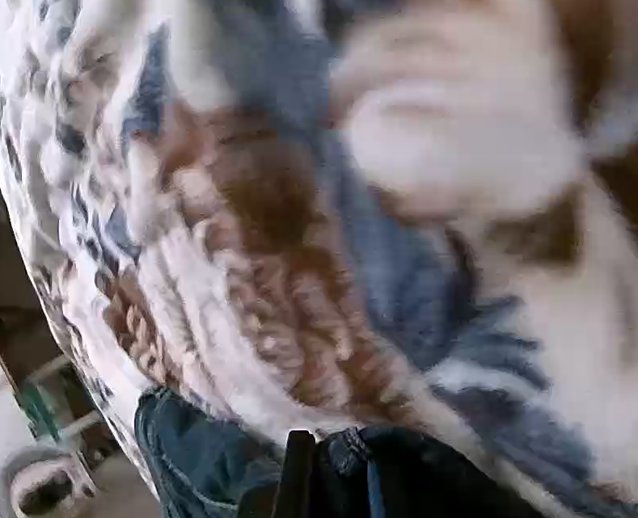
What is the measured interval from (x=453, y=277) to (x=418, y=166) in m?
0.021

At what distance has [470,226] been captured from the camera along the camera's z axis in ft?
0.270

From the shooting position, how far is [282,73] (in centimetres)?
10.3

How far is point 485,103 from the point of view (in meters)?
0.070

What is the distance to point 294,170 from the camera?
0.368 feet

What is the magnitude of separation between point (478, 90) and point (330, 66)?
0.033 metres

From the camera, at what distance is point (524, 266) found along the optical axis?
7.7 cm

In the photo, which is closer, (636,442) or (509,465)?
(636,442)

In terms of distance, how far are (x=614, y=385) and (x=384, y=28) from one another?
72 millimetres

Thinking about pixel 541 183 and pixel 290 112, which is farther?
pixel 290 112

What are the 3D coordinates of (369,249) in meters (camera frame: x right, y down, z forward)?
(0.011, -0.002, 0.103)

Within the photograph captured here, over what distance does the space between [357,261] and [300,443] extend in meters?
0.045

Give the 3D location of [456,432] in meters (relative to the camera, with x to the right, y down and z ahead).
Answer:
(0.031, 0.039, 0.104)

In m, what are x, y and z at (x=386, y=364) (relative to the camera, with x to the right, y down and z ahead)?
(0.016, 0.025, 0.113)

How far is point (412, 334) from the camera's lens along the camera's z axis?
0.337ft

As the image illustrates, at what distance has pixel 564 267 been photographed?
0.072 m

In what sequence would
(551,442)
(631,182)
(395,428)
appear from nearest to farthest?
(631,182) → (551,442) → (395,428)

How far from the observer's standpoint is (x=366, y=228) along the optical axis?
0.333 feet

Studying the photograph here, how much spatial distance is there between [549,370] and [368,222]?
4.6 centimetres

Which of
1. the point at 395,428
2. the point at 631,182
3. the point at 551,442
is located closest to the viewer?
the point at 631,182

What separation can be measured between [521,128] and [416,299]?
43mm

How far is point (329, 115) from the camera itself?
0.098 meters

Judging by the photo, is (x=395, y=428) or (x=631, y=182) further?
(x=395, y=428)
